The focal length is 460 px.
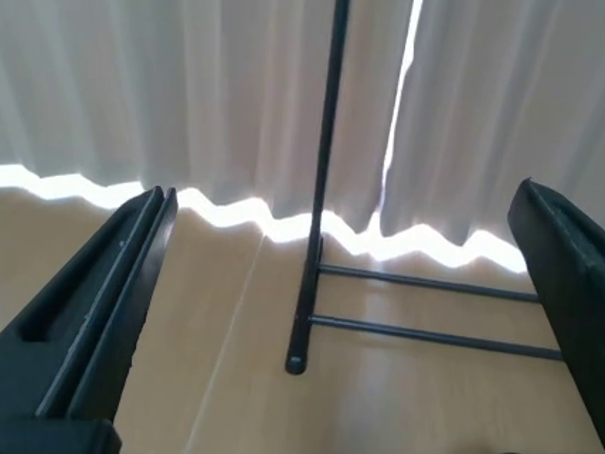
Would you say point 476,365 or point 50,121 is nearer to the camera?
point 476,365

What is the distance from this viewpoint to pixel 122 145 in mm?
1261

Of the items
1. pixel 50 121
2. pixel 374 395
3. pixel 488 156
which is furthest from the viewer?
pixel 50 121

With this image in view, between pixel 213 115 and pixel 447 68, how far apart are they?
1.834ft

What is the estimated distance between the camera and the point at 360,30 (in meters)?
0.990

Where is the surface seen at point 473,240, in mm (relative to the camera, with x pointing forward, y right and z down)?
(1226, 454, 34)

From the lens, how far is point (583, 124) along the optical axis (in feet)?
3.218

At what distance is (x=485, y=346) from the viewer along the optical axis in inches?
38.06

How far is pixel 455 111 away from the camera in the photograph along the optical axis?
104.3 centimetres

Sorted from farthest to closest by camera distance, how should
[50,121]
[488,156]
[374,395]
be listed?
[50,121]
[488,156]
[374,395]

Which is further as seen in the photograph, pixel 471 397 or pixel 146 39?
pixel 146 39

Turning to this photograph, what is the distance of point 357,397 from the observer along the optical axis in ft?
2.854

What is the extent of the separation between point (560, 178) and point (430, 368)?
540 mm

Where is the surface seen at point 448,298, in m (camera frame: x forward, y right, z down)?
(1.091, 0.343, 0.167)

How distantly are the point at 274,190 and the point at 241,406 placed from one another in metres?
0.568

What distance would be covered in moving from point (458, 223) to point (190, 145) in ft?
2.390

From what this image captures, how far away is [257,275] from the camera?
3.658ft

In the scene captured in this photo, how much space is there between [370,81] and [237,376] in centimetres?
68.3

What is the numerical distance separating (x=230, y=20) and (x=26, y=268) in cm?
73.6

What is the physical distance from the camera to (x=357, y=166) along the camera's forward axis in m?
1.148

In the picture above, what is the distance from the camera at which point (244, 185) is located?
1265 mm

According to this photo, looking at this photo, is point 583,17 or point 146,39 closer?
point 583,17

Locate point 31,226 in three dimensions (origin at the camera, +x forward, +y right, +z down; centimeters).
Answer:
(120.5, -69.9, -0.3)
